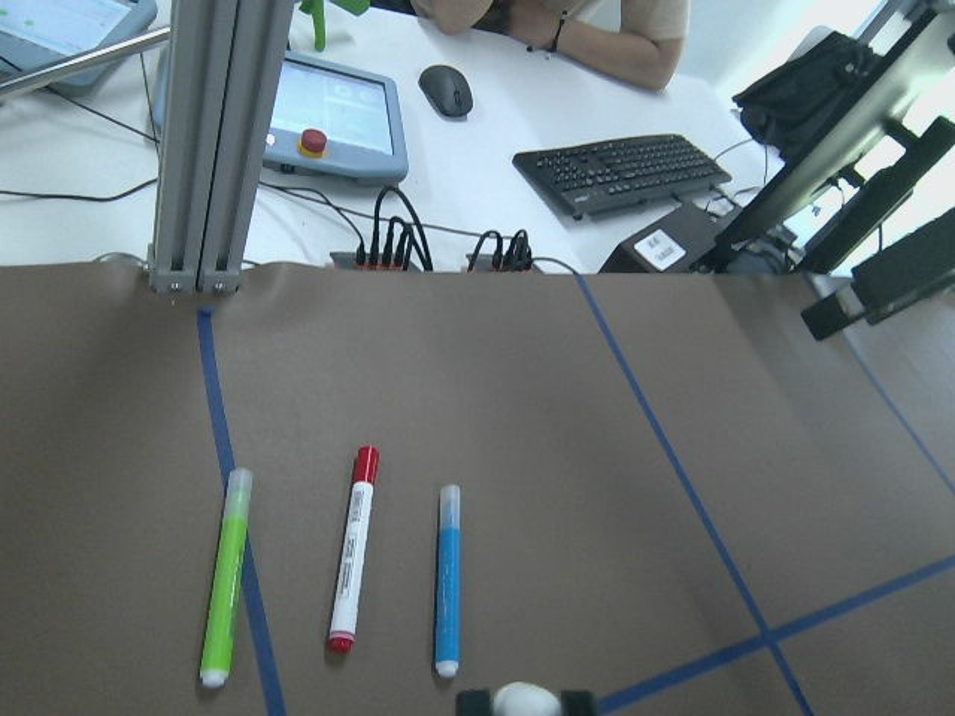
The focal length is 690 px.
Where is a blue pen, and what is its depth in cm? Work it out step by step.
Pixel: (449, 530)
Opposite edges: (446, 677), (448, 485)
Apparent size = √((448 - 446)² + (677 - 485)²) = 192 px
Actual size ≈ 13.8 cm
Distance from the camera = focal length × actual size / apparent size = 690 × 13.8 / 192 = 49.6 cm
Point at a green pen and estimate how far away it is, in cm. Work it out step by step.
Pixel: (217, 649)
Opposite edges: (212, 688), (244, 468)
Apparent size = √((244 - 212)² + (688 - 468)²) = 222 px
Actual size ≈ 13.8 cm
Distance from the camera = focal length × actual size / apparent size = 690 × 13.8 / 222 = 42.9 cm
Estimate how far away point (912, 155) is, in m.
0.884
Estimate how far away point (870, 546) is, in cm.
69.3
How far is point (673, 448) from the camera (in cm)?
66.7
